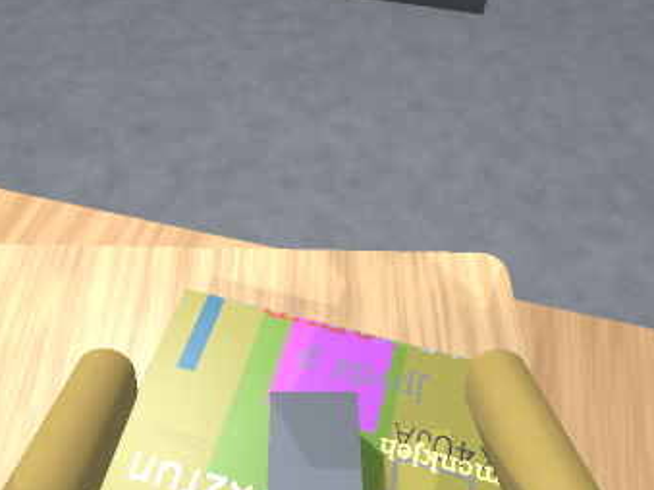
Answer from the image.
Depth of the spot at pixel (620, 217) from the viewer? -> I'd estimate 1448 mm.
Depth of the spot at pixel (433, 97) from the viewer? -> I'd estimate 1676 mm.
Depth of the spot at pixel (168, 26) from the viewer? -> I'd estimate 1837 mm.
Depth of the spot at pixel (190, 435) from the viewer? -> I'd estimate 236 mm.
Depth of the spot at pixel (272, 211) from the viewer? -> I'd estimate 1428 mm.
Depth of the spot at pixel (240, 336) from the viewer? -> I'd estimate 262 mm.
